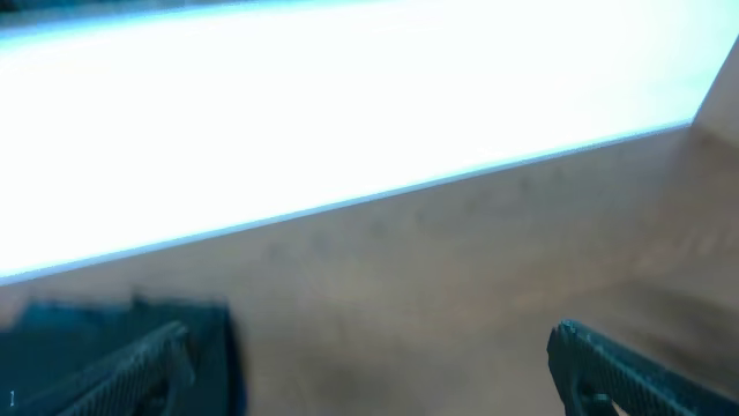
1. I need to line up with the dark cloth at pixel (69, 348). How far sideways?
Roughly 31.7 cm left.
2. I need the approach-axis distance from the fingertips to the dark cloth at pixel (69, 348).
Something like 21.3 cm.
